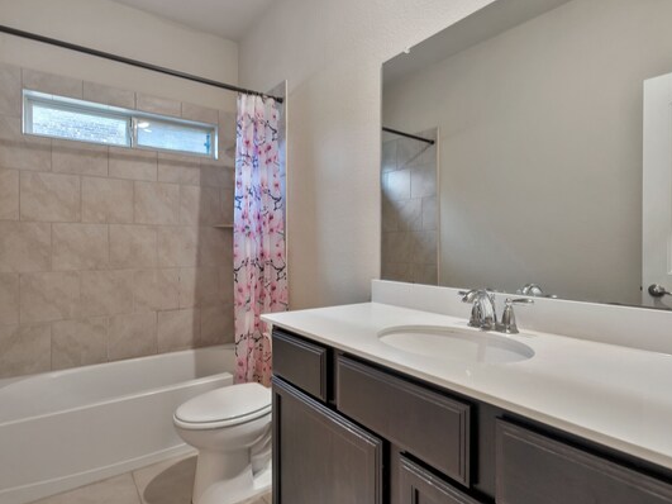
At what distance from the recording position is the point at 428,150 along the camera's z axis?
1.47 meters

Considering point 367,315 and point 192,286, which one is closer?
point 367,315

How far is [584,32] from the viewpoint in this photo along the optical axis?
1040 millimetres

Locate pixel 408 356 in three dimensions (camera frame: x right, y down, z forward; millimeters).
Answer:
(168, 246, 856)

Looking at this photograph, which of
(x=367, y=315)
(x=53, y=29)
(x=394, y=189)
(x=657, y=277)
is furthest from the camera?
(x=53, y=29)

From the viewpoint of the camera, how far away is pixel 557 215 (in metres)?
1.10

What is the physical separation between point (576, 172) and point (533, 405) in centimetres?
77

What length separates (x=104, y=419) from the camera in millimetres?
1799

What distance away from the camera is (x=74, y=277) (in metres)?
2.24

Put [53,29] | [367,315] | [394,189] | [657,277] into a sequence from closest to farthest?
1. [657,277]
2. [367,315]
3. [394,189]
4. [53,29]

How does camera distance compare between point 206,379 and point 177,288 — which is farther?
point 177,288

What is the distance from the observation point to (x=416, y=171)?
1.51 meters

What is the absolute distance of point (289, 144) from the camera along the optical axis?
2280 mm

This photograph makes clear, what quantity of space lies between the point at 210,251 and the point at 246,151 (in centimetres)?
93

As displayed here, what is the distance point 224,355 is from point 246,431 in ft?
3.69

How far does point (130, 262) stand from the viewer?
2.43m

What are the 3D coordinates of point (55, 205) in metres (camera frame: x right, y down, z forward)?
(-1.76, -0.29, 2.18)

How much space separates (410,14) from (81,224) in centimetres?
225

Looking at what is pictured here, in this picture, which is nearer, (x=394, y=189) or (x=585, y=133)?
(x=585, y=133)

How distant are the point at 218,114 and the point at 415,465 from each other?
2.72 m

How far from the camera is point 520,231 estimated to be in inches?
46.7

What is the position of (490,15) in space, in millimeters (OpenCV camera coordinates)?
(520, -799, 1228)

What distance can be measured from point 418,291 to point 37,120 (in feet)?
8.21
